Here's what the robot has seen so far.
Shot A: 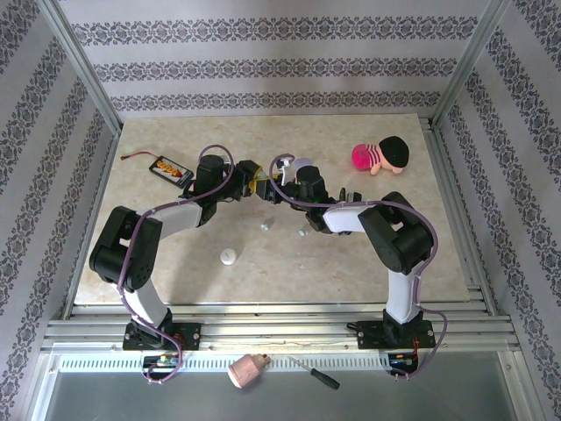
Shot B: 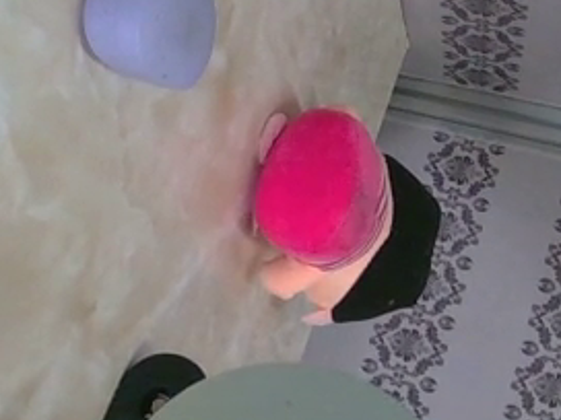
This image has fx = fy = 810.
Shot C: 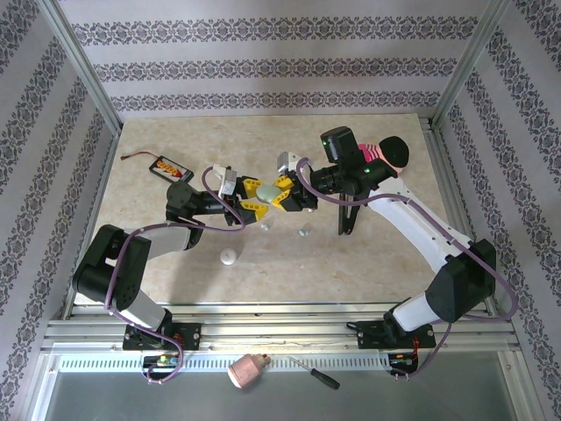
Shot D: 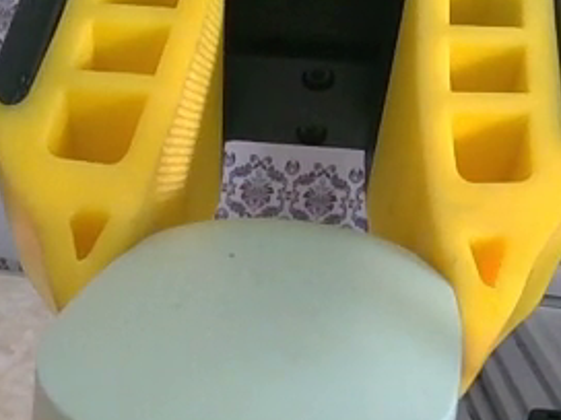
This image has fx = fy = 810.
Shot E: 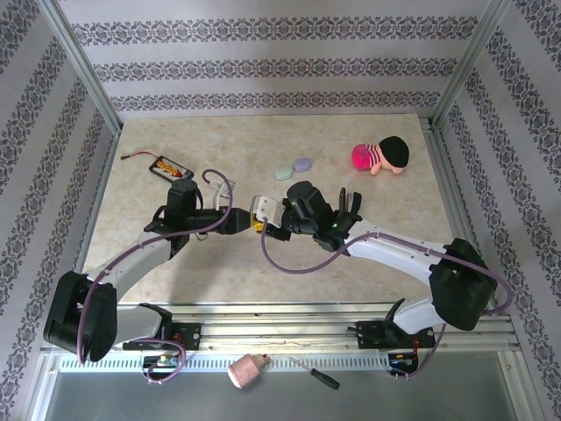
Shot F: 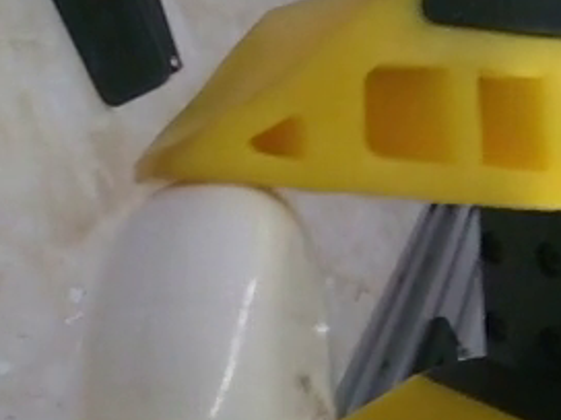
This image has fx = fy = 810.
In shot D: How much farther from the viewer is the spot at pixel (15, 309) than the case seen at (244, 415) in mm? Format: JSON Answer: {"result_mm": 569}
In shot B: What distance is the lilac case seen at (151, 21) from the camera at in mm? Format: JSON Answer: {"result_mm": 259}
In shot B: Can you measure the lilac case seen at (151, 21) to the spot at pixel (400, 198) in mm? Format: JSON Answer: {"result_mm": 291}
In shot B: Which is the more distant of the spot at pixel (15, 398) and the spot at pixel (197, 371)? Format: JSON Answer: {"result": "spot at pixel (197, 371)"}
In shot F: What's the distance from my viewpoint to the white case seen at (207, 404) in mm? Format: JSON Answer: {"result_mm": 73}
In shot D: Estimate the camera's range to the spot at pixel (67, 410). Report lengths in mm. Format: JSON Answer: {"result_mm": 65}
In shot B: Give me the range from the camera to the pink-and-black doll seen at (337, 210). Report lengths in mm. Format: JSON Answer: {"result_mm": 435}
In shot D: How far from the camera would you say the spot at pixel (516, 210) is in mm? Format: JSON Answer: {"result_mm": 101}
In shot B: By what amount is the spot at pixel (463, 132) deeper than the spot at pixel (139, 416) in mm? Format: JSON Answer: {"result_mm": 454}
